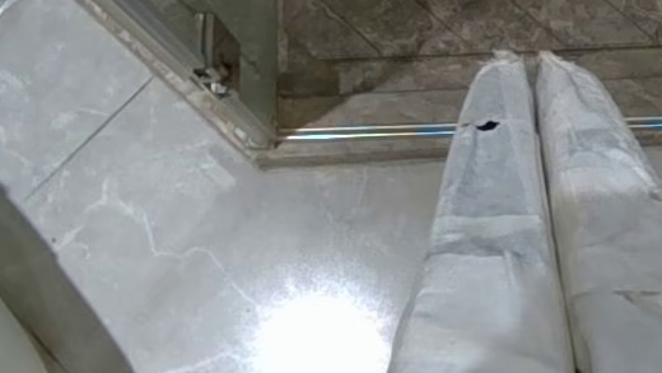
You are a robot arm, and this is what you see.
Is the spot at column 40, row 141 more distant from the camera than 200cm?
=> no
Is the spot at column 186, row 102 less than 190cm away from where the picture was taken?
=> yes
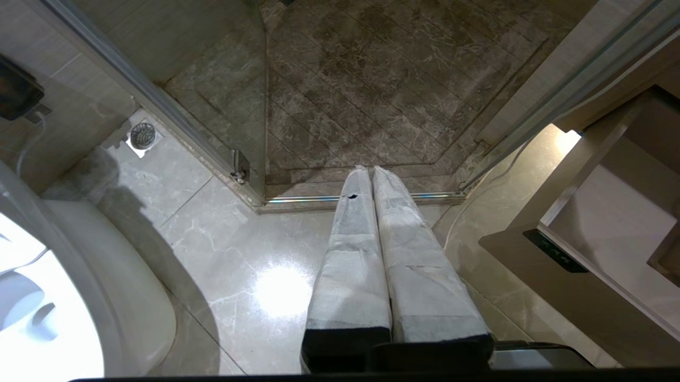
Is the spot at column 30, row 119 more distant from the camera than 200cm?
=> no
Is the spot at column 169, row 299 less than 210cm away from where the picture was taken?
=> yes
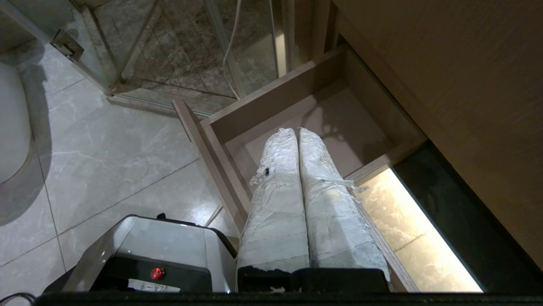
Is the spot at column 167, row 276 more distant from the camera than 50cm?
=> yes
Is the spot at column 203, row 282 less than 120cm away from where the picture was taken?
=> yes
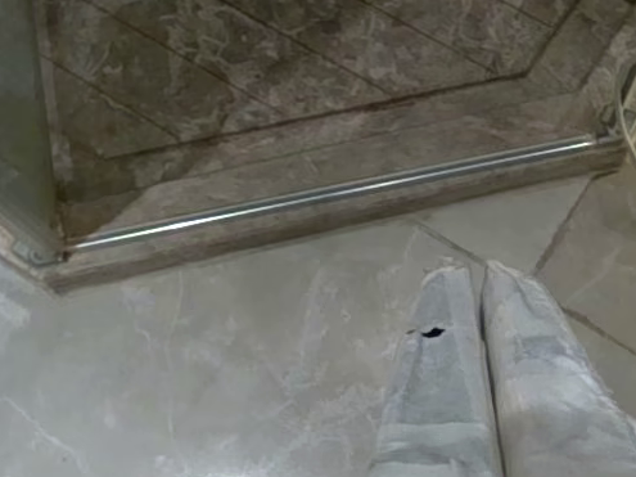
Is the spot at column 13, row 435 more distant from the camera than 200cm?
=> no
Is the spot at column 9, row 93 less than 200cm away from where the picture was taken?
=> yes
